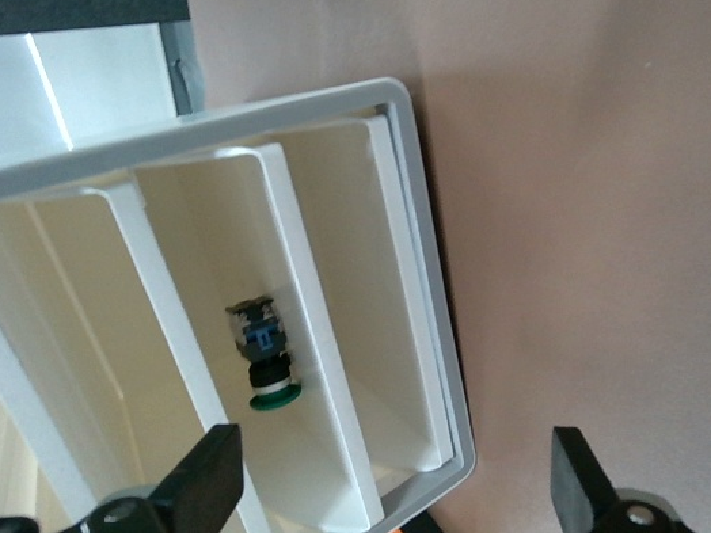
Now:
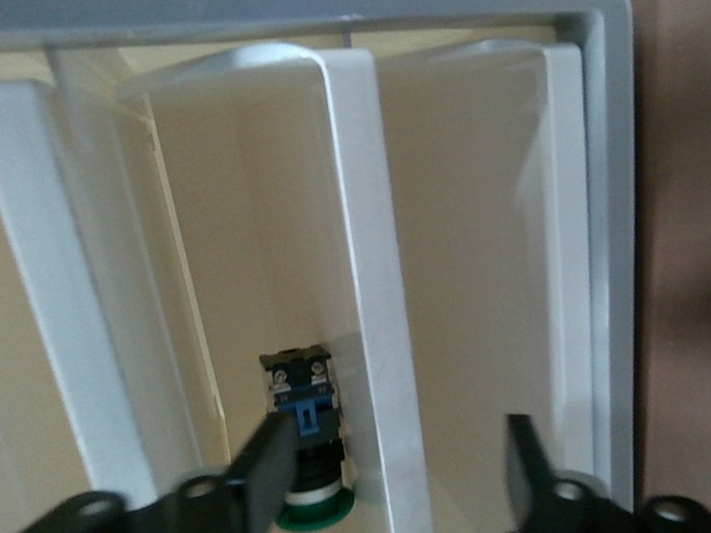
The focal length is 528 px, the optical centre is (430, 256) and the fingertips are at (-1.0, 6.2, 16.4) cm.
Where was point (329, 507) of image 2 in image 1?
[285, 393]
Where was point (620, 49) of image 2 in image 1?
[407, 117]
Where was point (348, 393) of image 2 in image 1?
[288, 322]
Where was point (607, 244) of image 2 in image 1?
[416, 216]
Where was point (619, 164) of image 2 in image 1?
[416, 175]
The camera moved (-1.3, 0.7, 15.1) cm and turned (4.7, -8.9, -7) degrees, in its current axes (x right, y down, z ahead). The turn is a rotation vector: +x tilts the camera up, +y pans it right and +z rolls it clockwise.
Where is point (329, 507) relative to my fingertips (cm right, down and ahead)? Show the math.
In image 1: (285, 393)
Lens distortion: small
Without the rotation = (285, 393) rotated by (-4.7, 8.9, 7) degrees = (350, 421)
Disparity in y = 421 - 507 = -86 px
Pixels from centre = 421 - 256 = 165 px
Depth = (focal length * move down - pixels from centre * move ahead) / disparity = (528 * 0.7 - 165 * 15.1) / (-86) = (369.6 - 2491.5) / (-86) = -2121.9 / (-86) = 24.7 cm
Right of the camera: about -4.8 cm
Down from the camera: about 11.9 cm
From the fingertips = (right, down, depth) - fingertips = (-4.8, 11.9, 24.7) - (-1.0, 6.2, 16.4) = (-3.8, 5.7, 8.3) cm
Between the fingers? no
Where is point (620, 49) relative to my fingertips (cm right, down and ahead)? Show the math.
In image 1: (407, 117)
Lens distortion: small
Without the rotation = (407, 117) rotated by (-4.7, 8.9, 7) degrees = (503, 165)
Disparity in x = 503 - 620 = -117 px
Pixels from centre = 503 - 430 = 73 px
Depth = (focal length * move right - pixels from centre * move ahead) / disparity = (528 * (-1.3) - 73 * 15.1) / (-117) = (-686.4 - 1102.3) / (-117) = -1788.7 / (-117) = 15.3 cm
Right of the camera = (x - centre x) * depth / focal length = (620 - 430) * 15.3 / 528 = 5.5 cm
Down from the camera = (y - centre y) * depth / focal length = (49 - 256) * 15.3 / 528 = -6.0 cm
From the fingertips = (right, down, depth) - fingertips = (5.5, -6.0, 15.3) - (-1.0, 6.2, 16.4) = (6.5, -12.2, -1.1) cm
Between the fingers? no
